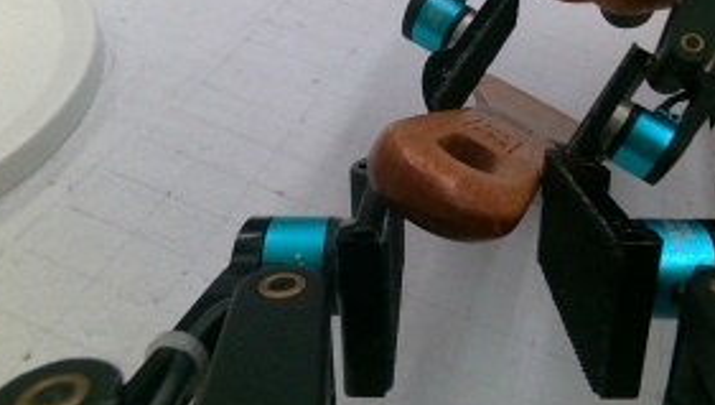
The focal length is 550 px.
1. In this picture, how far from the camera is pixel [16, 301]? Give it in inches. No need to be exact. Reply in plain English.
Pixel [16, 301] lies at roughly 7 in from the camera.
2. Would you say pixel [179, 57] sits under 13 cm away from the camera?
nope
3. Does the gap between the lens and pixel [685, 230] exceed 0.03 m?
yep
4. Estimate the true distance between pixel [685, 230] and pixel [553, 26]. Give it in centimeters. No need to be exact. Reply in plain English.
Going straight from pixel [685, 230] to pixel [553, 26] covers 28 cm.
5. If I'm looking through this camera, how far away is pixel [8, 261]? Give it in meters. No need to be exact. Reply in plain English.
Pixel [8, 261] is at a depth of 0.19 m.
